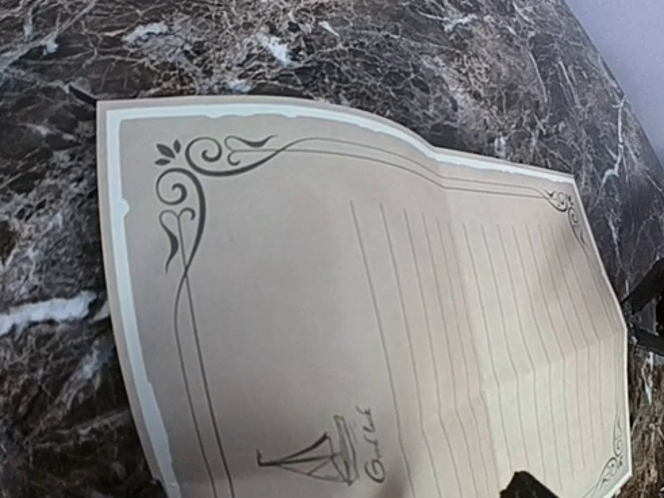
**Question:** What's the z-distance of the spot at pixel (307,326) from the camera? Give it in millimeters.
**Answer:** 130

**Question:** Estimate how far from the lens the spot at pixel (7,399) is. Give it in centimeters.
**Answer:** 8.2

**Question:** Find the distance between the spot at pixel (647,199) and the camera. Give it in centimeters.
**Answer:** 33.8

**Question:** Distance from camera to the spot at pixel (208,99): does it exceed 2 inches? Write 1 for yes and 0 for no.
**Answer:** 1

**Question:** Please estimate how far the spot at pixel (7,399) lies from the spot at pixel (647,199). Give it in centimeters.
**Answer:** 43.6

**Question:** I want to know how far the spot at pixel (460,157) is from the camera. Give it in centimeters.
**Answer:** 19.2

